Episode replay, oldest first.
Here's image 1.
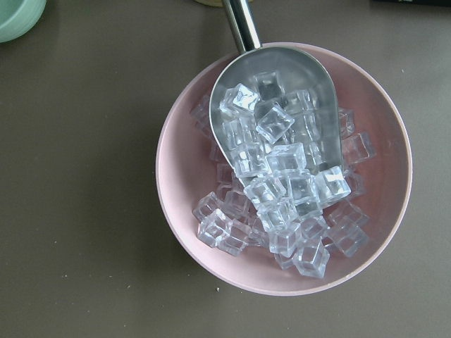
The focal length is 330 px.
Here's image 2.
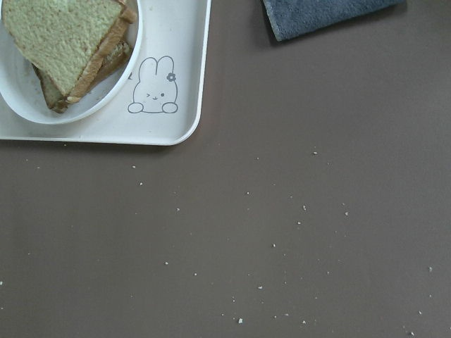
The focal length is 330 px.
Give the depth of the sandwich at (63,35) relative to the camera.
The sandwich at (63,35) sits 34.2 cm from the camera.
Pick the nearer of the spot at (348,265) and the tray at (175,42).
Comparing the spot at (348,265) and the tray at (175,42), the smaller distance from the camera belongs to the spot at (348,265).
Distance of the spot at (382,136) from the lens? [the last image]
The distance from the camera to the spot at (382,136) is 28.5 cm.
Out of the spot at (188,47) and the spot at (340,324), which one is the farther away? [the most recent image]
Of the spot at (188,47) and the spot at (340,324), the more distant from the viewpoint is the spot at (188,47).
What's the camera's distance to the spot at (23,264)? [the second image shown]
From where the picture was taken, the spot at (23,264) is about 38.0 cm away.
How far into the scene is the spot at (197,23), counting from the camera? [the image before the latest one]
The spot at (197,23) sits 36.7 cm from the camera.
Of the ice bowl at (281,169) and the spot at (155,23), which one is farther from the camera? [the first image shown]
Measured from the camera, the farther of the spot at (155,23) and the ice bowl at (281,169) is the spot at (155,23).
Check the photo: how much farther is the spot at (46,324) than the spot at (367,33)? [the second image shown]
The depth of the spot at (46,324) exceeds that of the spot at (367,33) by 6.2 cm.
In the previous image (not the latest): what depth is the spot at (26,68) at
In camera coordinates, the spot at (26,68) has a depth of 37.8 cm.
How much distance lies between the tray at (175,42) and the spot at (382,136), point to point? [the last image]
Measured point to point, the tray at (175,42) and the spot at (382,136) are 23.1 cm apart.
